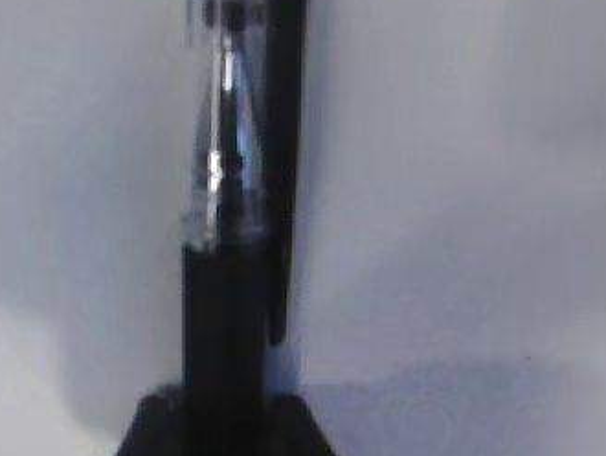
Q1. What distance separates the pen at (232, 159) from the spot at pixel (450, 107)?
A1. 27 millimeters.

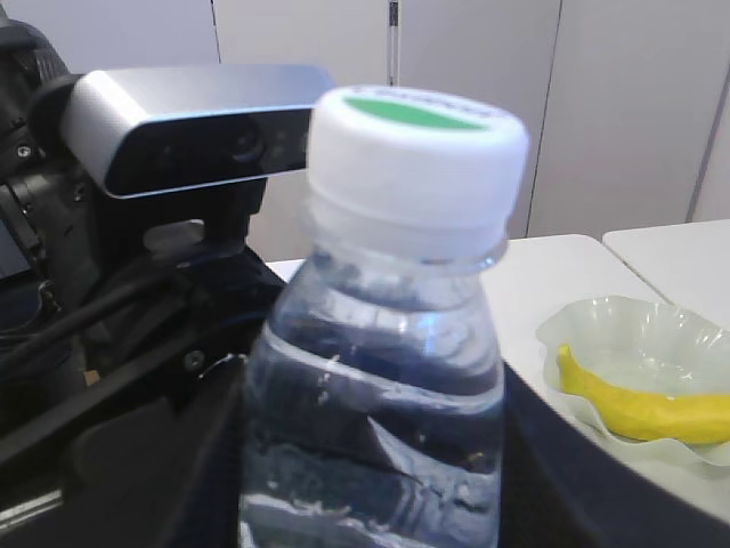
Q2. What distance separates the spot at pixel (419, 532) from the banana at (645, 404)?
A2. 509 millimeters.

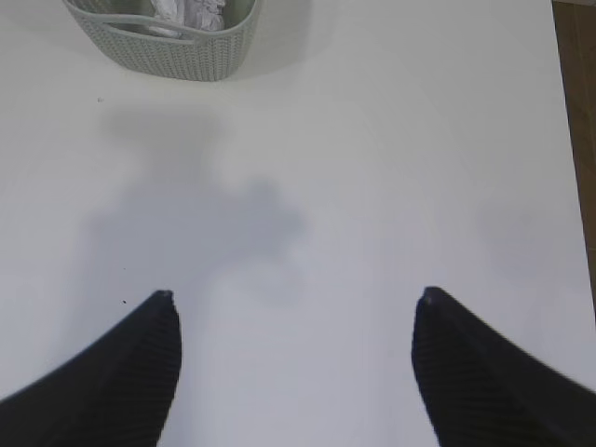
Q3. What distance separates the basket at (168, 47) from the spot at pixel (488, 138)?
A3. 304 millimeters.

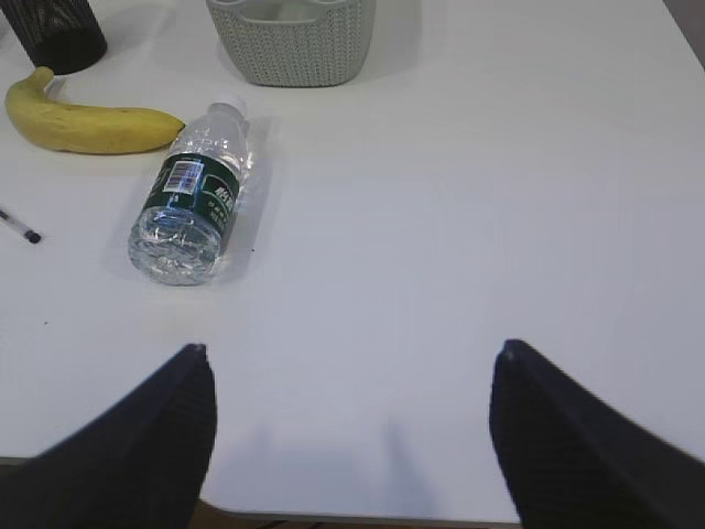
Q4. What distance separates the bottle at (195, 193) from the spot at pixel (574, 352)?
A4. 278 millimeters.

